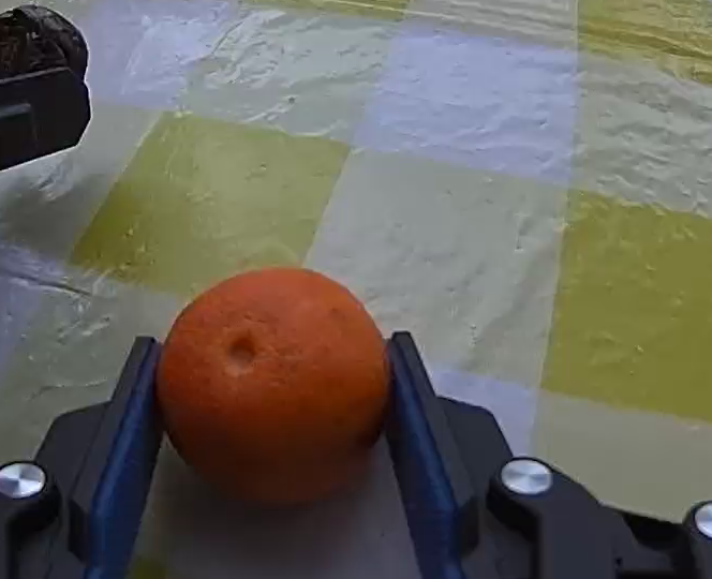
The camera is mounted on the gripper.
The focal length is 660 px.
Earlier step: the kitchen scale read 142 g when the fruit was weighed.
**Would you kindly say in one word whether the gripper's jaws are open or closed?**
Open

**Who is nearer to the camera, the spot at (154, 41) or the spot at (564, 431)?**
The spot at (564, 431).

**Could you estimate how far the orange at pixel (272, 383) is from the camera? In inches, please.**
3.9 in.

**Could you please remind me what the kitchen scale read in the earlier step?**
The kitchen scale read 142 g.

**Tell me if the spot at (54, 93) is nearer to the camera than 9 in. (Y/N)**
Y.

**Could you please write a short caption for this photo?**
Robot gripper around an orange fruit

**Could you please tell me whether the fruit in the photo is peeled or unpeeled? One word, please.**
Unpeeled

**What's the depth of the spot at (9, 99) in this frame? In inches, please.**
4.8 in.

